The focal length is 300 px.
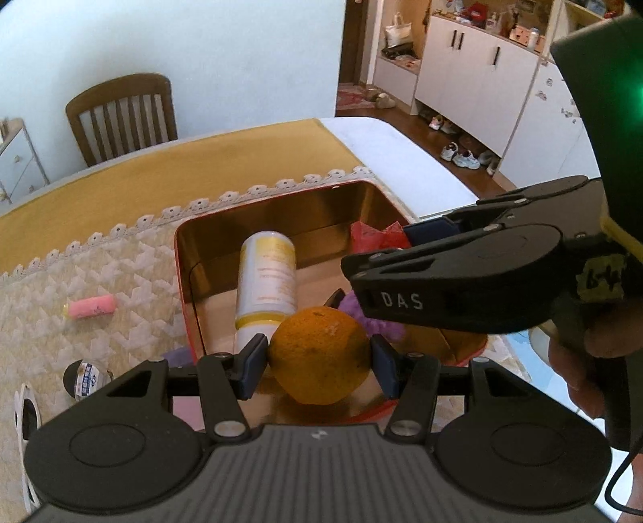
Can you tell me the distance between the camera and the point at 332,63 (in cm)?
104.6

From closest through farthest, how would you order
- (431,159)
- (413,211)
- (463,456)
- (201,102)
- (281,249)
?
(463,456) → (281,249) → (413,211) → (431,159) → (201,102)

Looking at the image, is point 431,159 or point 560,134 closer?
point 431,159

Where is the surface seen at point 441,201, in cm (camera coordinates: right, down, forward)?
(16.3, -8.9, 37.2)

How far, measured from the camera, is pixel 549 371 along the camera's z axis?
0.226 m

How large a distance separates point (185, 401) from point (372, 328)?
0.144 metres

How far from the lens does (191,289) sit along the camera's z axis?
0.789 feet

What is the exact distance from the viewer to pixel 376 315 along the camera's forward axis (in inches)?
4.81

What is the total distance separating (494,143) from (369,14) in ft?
5.789

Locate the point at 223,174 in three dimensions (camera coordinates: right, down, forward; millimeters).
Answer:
(-125, -123, 368)

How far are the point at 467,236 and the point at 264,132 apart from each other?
41.9 centimetres

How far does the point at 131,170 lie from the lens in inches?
14.59

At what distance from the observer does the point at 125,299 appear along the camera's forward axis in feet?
0.806

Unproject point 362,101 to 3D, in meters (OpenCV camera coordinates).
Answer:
(0.395, -1.533, 2.446)

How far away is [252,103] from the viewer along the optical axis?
1.052m

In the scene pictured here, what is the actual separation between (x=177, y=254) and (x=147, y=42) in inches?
39.52

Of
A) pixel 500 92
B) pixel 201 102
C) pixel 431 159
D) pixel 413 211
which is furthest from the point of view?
pixel 500 92

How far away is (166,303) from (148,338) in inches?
1.51

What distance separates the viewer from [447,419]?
200 mm

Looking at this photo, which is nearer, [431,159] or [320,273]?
[320,273]

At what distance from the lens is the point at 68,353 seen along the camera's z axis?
0.662 ft

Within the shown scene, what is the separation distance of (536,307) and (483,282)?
0.061 feet

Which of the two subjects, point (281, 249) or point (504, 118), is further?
point (504, 118)
